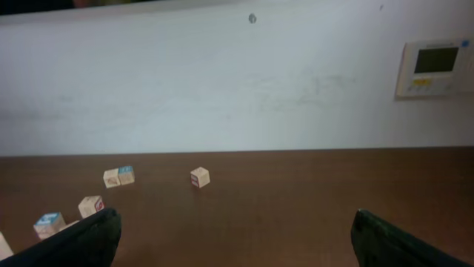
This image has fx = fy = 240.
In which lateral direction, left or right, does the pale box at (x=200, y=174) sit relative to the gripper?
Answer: left
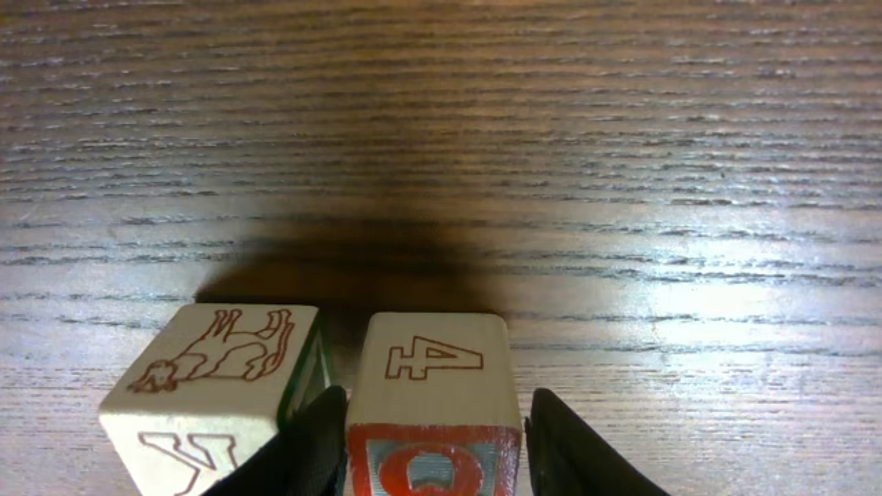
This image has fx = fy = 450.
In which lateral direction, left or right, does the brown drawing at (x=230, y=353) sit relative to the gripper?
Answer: left
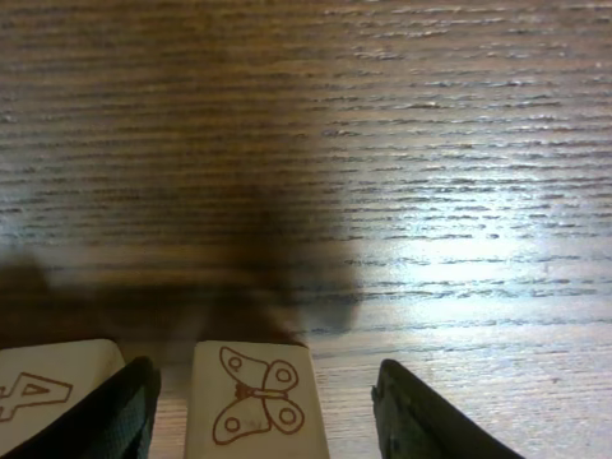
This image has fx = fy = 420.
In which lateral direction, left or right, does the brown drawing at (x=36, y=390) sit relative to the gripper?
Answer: left
